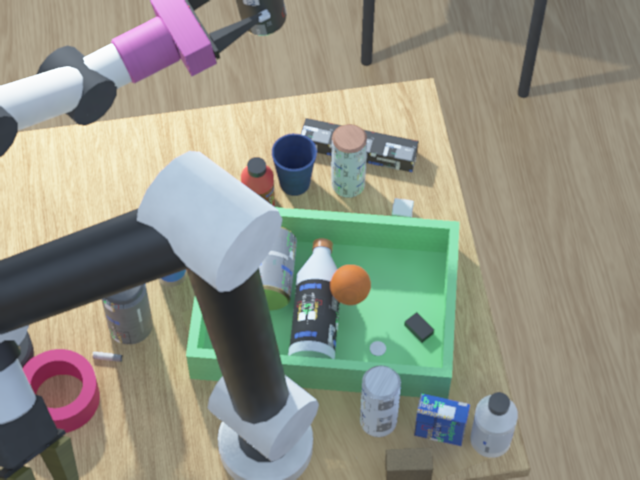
I need the actual distance from the bottle located at column 259, row 179 to the spot at pixel column 186, row 451, not the on-screen one. Roughly is fine.
Around 0.4 m.
Please compute the straight-line distance between the spot at pixel column 561, row 298 and the box located at column 441, row 419. Roughly is fine.
It comes to 1.3 m.
What's the depth of the box located at column 441, row 419 in this frame? Roughly is fine.
Looks like 2.2 m.
In the actual world, the spot at pixel column 408, row 118 is how far from the spot at pixel column 371, row 396? Roughly is fine.
0.6 m or so.
I want to know how far the can located at column 380, row 400 is from the camera. Roughly is fine.
2.1 m or so.
